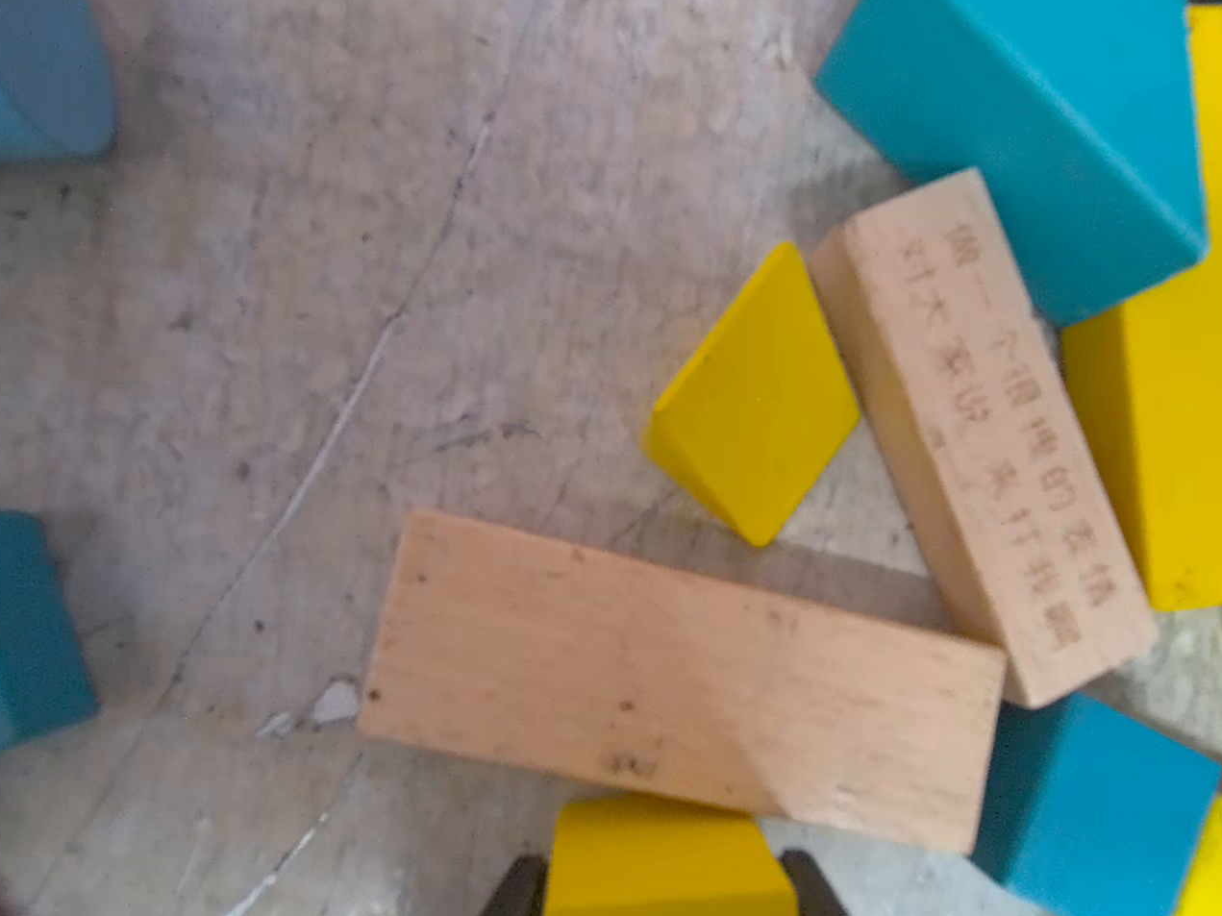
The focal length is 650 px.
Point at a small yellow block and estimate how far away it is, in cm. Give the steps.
Location: (753, 420)
Opposite edges: (694, 497), (826, 324)
Size in the image = √((826 - 694)² + (497 - 324)²) = 218 px
True size ≈ 2.9 cm
Distance from the camera = focal length × true size / size in the image = 650 × 2.9 / 218 = 8.6 cm
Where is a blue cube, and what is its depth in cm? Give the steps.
Location: (1099, 793)
Opposite edges: (1052, 910), (1123, 714)
Size in the image = √((1123 - 1052)² + (910 - 714)²) = 208 px
True size ≈ 3.0 cm
Distance from the camera = focal length × true size / size in the image = 650 × 3.0 / 208 = 9.4 cm
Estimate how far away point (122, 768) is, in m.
0.094
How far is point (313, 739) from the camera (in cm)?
9.8
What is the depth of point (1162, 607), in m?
0.101
